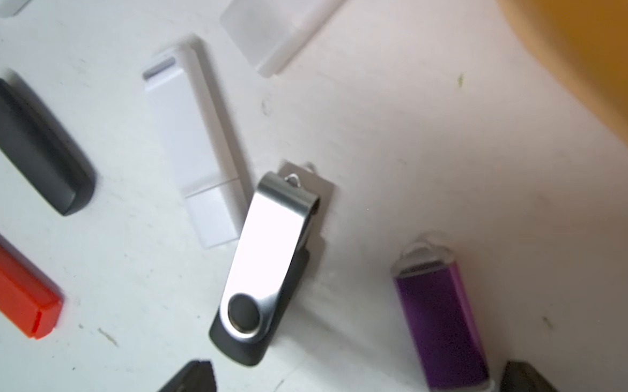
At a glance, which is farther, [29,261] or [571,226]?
[29,261]

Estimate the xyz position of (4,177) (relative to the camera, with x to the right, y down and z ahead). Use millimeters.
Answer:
(-116, -7, 147)

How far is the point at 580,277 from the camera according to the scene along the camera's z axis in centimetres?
8.4

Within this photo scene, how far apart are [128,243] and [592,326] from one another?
14.1 cm

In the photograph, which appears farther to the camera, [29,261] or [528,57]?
[29,261]

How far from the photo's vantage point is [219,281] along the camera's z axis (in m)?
0.123

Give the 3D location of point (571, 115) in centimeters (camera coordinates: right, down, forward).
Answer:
(6.0, -1.7, 7.8)

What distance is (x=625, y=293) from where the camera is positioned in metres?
0.081

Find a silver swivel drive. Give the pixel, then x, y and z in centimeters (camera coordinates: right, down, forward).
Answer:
[273,246], at (-1.1, 1.3, 10.3)

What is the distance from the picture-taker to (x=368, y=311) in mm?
106

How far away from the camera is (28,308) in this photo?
14.6 cm

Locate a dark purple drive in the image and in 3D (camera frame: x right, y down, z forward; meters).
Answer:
(439, 324), at (0.033, 0.031, 0.092)

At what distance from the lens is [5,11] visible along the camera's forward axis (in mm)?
128

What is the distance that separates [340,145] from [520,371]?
0.071 m

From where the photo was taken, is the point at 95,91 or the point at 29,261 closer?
the point at 95,91

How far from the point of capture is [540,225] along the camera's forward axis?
8.5cm

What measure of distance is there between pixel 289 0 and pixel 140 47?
0.174 feet

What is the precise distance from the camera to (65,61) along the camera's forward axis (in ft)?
0.414
